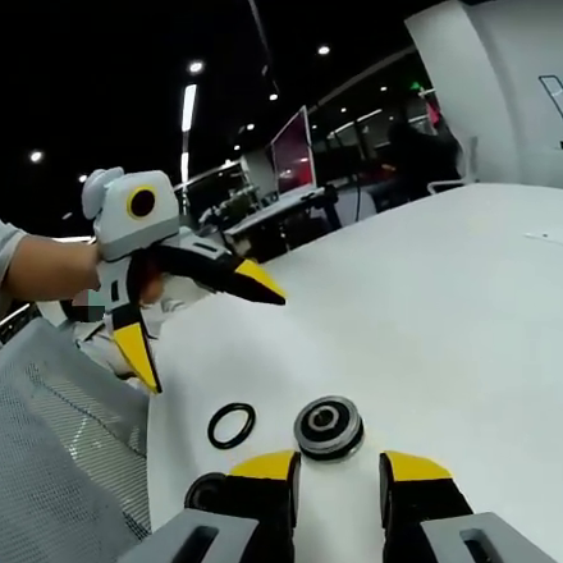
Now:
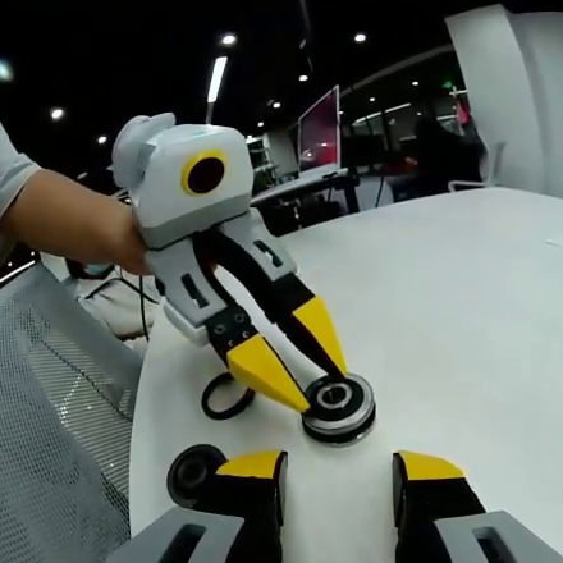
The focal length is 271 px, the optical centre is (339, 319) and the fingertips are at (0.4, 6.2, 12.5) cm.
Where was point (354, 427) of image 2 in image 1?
[344, 444]
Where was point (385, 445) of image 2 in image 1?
[374, 458]
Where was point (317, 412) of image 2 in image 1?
[310, 434]
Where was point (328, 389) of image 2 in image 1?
[317, 413]
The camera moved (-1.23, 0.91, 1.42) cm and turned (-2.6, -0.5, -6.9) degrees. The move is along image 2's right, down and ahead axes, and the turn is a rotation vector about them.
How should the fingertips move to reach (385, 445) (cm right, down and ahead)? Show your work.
Same point in image 1: (374, 458)
Lens distortion: too large to triangulate
Estimated depth ≈ 13.2 cm
Right of the camera ≈ 2.5 cm
Down from the camera ≈ 6.7 cm
From the fingertips = (right, down, depth) - fingertips = (2.5, 6.7, 13.2) - (0.4, 6.2, 12.5) = (2.1, 0.5, 0.7) cm
Would the fingertips close on that exact spot? maybe
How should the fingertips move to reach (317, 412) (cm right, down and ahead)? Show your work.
Same point in image 1: (310, 434)
Lens distortion: too large to triangulate
Estimated depth ≈ 13.8 cm
Right of the camera ≈ -1.1 cm
Down from the camera ≈ 4.9 cm
From the fingertips = (right, down, depth) - fingertips = (-1.1, 4.9, 13.8) - (0.4, 6.2, 12.5) = (-1.5, -1.3, 1.3) cm
Would the fingertips close on that exact spot? maybe
